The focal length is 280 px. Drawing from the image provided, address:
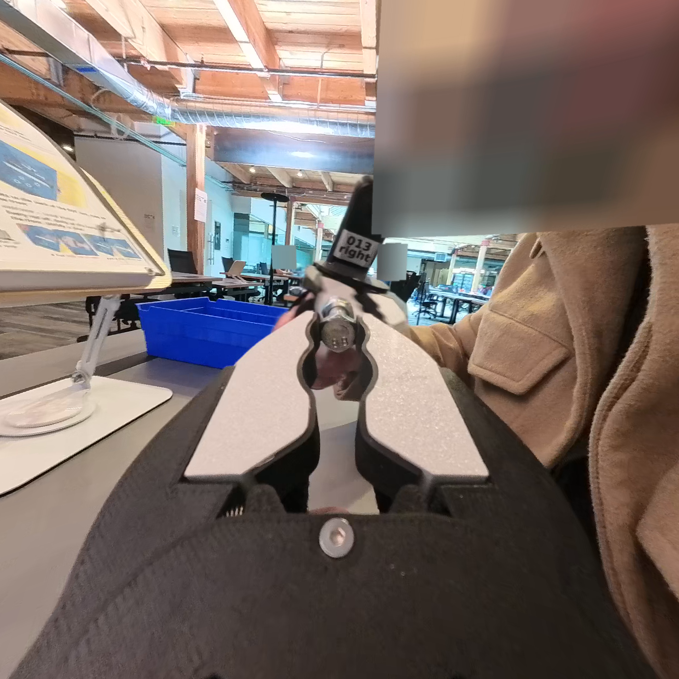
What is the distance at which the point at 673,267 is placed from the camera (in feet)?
0.447

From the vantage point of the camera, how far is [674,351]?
134 millimetres

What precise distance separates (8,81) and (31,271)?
6.940m

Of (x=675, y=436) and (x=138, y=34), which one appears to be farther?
(x=138, y=34)

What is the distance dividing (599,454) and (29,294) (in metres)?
0.449

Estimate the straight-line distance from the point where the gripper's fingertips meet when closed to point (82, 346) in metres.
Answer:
0.676

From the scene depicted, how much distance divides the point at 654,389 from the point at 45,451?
0.469m

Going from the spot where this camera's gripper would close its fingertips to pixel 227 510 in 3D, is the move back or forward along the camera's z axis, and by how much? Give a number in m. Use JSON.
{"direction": "back", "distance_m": 0.085}

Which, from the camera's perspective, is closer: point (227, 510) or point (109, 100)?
point (227, 510)

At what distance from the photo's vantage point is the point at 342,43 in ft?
10.493

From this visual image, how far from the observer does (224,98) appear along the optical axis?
3613 millimetres

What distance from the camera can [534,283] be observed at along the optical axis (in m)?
0.269

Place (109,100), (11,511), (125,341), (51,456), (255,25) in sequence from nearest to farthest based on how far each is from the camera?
(11,511)
(51,456)
(125,341)
(255,25)
(109,100)

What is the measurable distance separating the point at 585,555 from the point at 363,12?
3.602 meters

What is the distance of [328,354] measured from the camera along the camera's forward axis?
26.0 cm

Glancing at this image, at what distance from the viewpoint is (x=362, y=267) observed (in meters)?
0.296

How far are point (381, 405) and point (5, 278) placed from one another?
1.082 ft

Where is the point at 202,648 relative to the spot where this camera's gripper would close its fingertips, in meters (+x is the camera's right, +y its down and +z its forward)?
(-0.018, 0.052, -0.105)

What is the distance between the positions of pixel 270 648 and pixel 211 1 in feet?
15.280

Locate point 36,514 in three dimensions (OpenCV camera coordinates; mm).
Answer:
(-230, 133, 217)

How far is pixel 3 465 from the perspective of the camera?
0.255 metres

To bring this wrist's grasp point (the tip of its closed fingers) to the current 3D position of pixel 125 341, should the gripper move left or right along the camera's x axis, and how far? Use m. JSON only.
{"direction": "left", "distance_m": 0.477}

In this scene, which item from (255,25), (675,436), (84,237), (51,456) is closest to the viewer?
(675,436)

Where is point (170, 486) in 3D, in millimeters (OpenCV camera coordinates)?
(-36, 31, 60)

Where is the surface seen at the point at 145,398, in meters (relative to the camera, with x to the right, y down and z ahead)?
(-0.270, 0.082, 0.397)

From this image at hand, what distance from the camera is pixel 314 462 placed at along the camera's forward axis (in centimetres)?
7.8

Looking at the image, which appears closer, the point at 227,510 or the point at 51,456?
the point at 227,510
